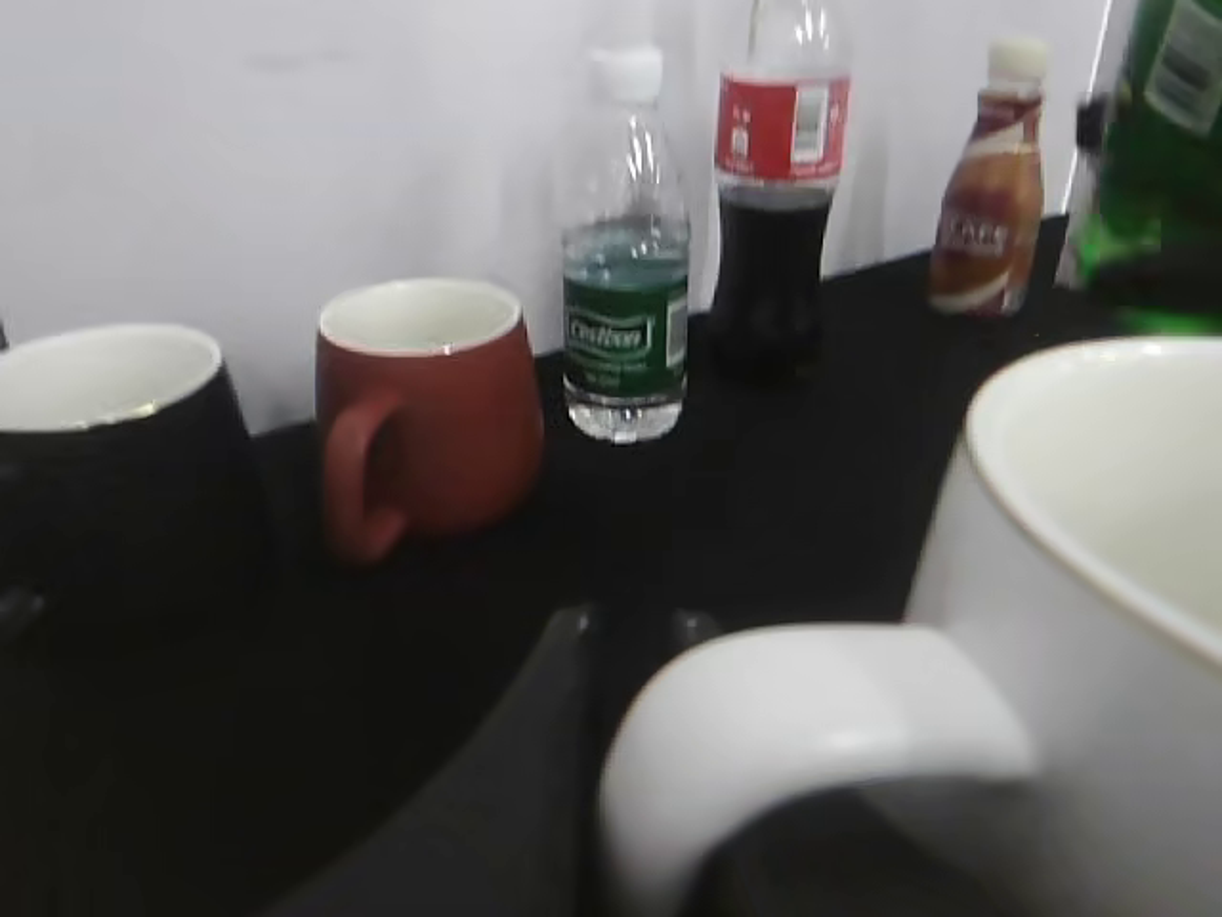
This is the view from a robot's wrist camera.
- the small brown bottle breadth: 47 mm
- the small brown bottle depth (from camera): 511 mm
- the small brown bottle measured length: 145 mm
